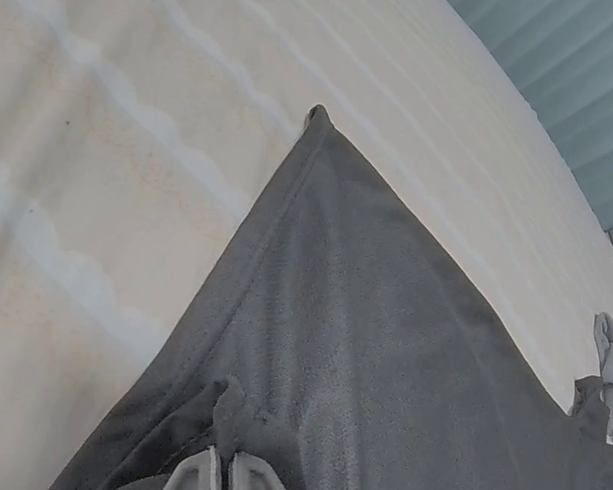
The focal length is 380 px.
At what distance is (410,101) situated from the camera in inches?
14.60

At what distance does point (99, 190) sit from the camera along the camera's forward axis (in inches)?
5.23

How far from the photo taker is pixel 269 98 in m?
0.227

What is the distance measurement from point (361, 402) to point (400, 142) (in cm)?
21.7

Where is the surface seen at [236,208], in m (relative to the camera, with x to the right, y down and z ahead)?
(-0.032, -0.017, 0.174)

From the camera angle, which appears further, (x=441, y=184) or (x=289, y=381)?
(x=441, y=184)

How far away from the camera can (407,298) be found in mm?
225

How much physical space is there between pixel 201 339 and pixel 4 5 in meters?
0.185

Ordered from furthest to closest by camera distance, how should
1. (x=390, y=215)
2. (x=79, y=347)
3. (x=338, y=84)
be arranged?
(x=338, y=84) → (x=390, y=215) → (x=79, y=347)

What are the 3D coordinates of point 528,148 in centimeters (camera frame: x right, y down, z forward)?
(44.1, -18.9, 71.6)

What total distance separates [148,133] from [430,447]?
21.5cm

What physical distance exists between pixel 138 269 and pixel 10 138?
0.072 m

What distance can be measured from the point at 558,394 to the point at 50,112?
0.481 metres

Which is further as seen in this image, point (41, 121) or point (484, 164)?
point (484, 164)

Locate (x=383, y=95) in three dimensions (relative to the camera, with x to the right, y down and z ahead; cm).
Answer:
(7.1, -13.1, 33.4)

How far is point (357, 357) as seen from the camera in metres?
0.181

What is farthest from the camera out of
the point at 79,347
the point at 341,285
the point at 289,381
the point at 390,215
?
the point at 390,215

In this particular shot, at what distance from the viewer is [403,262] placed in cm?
23.6

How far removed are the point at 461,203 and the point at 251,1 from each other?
245 mm

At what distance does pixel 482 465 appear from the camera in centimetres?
21.6

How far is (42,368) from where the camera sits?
0.096m

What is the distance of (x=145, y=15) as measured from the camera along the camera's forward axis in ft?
0.616

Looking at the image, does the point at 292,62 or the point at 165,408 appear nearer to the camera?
the point at 165,408
